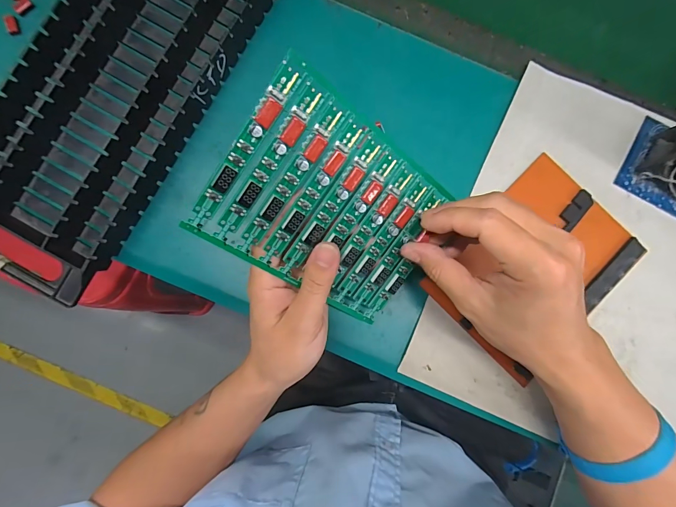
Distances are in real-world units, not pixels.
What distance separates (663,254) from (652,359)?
0.097 metres

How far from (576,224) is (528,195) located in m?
0.050

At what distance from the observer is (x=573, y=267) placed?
0.194 meters

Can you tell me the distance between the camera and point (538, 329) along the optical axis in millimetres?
212

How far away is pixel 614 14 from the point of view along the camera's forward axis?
35.3 centimetres

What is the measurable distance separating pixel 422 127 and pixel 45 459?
1.375m

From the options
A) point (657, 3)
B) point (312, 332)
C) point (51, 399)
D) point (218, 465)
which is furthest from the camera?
point (51, 399)

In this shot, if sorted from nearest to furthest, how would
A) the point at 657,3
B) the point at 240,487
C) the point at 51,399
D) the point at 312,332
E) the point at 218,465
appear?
the point at 312,332
the point at 240,487
the point at 218,465
the point at 657,3
the point at 51,399

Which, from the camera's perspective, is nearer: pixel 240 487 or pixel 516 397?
pixel 240 487

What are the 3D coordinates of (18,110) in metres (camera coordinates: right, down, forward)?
(-0.279, -0.125, 0.301)

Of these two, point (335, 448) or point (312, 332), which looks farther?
point (335, 448)

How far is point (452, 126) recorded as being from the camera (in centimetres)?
32.4

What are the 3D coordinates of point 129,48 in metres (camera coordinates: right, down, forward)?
(-0.192, -0.189, 0.317)

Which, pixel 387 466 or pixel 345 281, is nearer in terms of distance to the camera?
pixel 345 281

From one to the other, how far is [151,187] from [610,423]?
0.394m

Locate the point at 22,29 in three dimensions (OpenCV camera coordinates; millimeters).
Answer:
(-292, -208, 319)

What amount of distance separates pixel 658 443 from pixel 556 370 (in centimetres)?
9.8

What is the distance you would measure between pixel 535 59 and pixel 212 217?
33.0 cm

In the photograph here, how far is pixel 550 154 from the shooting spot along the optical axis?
1.069 ft

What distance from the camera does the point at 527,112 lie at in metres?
0.324

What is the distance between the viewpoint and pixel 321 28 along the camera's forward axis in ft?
1.044

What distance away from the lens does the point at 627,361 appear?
0.314 meters

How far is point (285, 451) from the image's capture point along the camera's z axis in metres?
0.344
